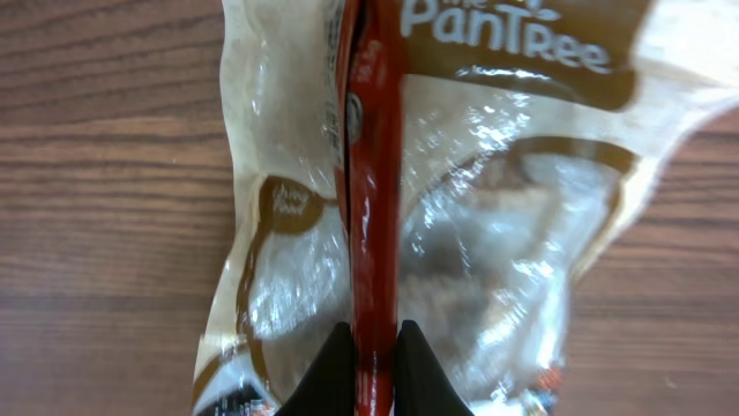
The distance between the lens and the surface at <426, 157> is twelve centimetres.
The distance between the lens and the surface at <16, 133> is thirteen centimetres.
The distance between the lens and the surface at <290, 221> is thirteen centimetres.
